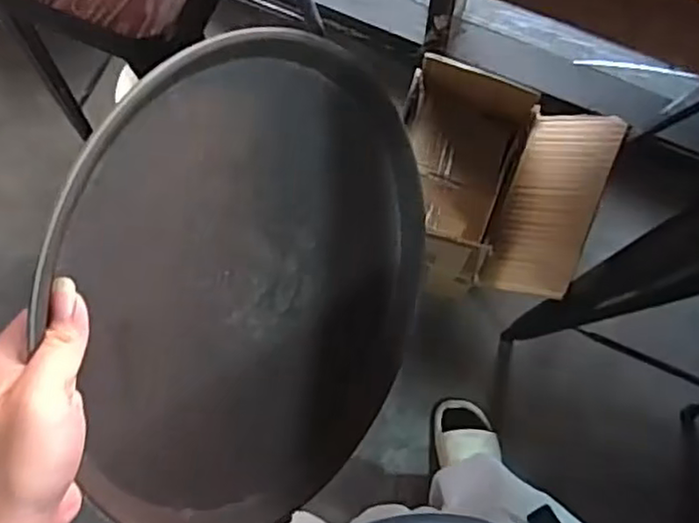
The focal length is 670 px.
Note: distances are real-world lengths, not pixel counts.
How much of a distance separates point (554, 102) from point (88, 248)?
1.316 metres

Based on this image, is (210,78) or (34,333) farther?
(210,78)

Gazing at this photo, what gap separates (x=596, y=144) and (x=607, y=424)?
0.591 meters

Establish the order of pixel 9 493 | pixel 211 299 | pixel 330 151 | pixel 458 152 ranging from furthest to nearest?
1. pixel 458 152
2. pixel 330 151
3. pixel 211 299
4. pixel 9 493

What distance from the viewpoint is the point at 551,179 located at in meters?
1.194

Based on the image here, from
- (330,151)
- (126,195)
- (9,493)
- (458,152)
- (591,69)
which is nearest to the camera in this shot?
(9,493)

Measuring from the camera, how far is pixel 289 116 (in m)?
0.453

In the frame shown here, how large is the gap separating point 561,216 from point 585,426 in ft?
1.588

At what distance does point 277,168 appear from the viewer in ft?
1.497

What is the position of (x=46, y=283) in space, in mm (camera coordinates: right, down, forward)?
(-149, 11, 332)

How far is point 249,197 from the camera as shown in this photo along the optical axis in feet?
1.455

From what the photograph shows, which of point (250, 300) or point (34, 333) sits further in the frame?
point (250, 300)

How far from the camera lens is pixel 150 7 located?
780 mm

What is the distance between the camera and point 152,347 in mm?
416

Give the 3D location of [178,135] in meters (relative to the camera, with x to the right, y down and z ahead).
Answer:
(-0.100, -0.074, 0.392)

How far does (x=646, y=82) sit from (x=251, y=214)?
47.46 inches

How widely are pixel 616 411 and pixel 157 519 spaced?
116.2 cm

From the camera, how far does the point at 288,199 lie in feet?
1.547

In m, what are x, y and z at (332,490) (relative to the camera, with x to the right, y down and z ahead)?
(-0.035, 0.476, 1.401)

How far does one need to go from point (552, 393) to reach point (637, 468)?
21.5 cm

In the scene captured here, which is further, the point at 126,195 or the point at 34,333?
the point at 126,195

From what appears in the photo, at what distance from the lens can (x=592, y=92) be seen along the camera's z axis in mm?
1437

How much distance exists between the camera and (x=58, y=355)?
1.080 ft
